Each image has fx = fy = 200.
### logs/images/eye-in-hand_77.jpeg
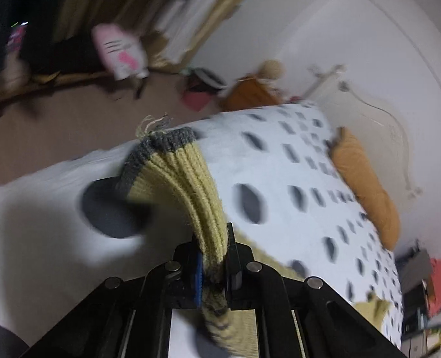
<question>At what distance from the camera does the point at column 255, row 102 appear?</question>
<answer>~1.4 m</answer>
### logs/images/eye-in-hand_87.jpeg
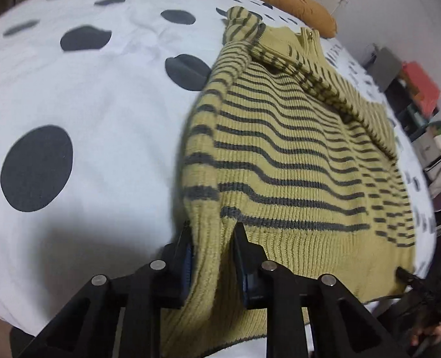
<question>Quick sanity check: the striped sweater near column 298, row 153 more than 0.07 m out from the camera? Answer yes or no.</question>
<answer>yes</answer>
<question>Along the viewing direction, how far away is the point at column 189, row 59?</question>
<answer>~0.2 m</answer>
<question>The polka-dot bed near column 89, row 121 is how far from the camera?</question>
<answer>~0.1 m</answer>
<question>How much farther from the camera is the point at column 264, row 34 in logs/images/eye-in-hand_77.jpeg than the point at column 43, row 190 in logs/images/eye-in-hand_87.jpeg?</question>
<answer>1.2 m</answer>
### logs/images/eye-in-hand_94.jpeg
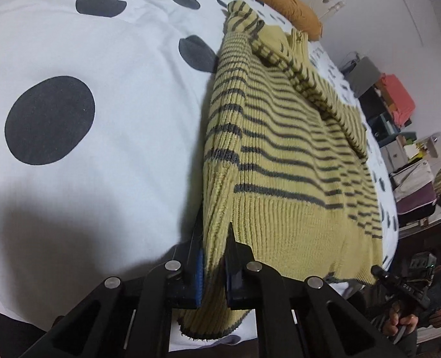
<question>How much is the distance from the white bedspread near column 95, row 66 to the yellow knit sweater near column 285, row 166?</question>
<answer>~0.2 m</answer>
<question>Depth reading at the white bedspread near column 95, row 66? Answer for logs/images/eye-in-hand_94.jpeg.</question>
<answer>~0.1 m</answer>
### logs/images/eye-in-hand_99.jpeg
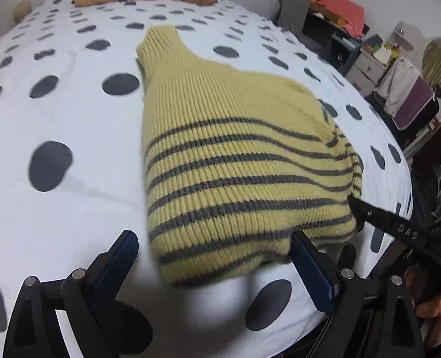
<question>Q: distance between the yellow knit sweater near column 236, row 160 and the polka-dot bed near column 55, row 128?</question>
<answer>~0.2 m</answer>
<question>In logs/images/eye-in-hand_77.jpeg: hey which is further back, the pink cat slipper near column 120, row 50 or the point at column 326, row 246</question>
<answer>the pink cat slipper near column 120, row 50</answer>
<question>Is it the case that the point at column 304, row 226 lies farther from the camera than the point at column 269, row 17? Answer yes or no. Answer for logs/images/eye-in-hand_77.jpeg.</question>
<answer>no</answer>
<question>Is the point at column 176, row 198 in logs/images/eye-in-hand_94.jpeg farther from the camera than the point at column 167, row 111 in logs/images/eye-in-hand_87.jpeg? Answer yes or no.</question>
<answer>no</answer>
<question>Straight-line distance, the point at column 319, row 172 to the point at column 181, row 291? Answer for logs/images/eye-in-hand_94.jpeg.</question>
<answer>~0.2 m</answer>
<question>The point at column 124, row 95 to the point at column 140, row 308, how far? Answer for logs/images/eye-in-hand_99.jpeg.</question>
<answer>~0.2 m</answer>
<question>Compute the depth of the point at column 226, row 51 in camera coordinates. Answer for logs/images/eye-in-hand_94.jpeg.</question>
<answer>~0.2 m</answer>
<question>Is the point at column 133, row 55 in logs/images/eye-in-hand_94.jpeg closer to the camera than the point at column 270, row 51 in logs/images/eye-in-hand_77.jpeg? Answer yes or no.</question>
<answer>yes</answer>
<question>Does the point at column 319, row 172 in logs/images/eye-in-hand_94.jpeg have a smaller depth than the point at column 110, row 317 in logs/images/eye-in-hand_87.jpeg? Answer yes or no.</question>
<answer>no</answer>
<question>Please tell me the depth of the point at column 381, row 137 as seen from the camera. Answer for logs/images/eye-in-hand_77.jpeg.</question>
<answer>~1.3 m</answer>
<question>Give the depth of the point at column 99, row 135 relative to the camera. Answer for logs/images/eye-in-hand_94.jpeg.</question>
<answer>~0.1 m</answer>
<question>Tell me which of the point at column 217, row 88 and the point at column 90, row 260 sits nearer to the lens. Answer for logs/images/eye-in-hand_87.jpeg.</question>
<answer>the point at column 90, row 260</answer>
